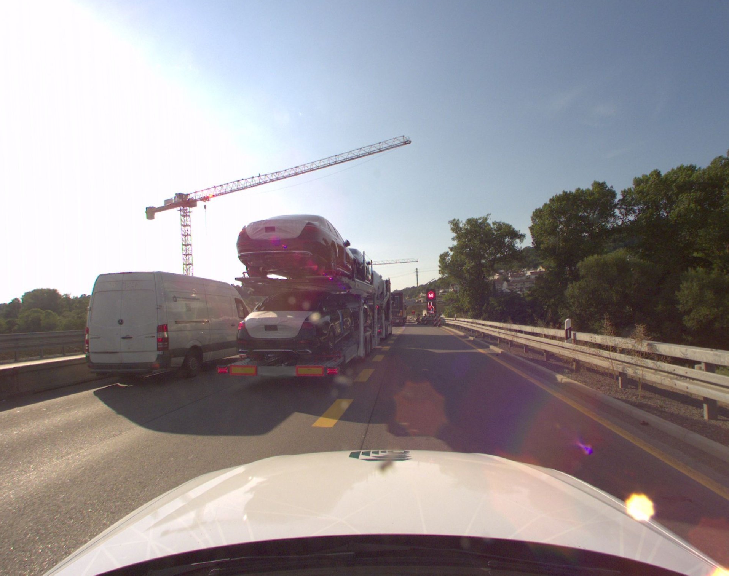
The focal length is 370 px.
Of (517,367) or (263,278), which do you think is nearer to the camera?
(263,278)

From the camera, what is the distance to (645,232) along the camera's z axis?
59.0 meters

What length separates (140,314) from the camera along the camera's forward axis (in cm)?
783

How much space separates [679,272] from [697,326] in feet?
52.1

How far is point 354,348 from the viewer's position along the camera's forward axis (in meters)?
10.3

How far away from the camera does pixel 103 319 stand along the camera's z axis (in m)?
7.86

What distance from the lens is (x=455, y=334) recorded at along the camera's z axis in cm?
2319

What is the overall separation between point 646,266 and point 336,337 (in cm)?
6238

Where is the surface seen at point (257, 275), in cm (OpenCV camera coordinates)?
(-234, -26, 819)

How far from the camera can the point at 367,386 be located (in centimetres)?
750

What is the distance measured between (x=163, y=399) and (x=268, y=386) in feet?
6.27

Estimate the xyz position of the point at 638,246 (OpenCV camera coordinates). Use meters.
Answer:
(47.06, -6.95, 62.57)

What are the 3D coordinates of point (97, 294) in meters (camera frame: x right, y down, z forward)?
(-5.64, 0.16, 7.97)

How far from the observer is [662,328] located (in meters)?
60.1

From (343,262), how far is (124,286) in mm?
4814

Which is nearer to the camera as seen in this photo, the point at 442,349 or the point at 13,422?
the point at 13,422

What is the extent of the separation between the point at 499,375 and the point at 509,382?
40.1 inches

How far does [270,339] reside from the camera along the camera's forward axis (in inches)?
276

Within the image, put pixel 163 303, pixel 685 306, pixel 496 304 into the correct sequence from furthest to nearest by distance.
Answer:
pixel 496 304
pixel 685 306
pixel 163 303

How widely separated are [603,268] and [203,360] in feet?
211

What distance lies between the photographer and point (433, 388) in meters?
7.05

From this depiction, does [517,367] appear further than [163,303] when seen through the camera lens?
Yes

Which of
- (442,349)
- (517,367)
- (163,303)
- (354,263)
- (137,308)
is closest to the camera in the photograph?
(137,308)
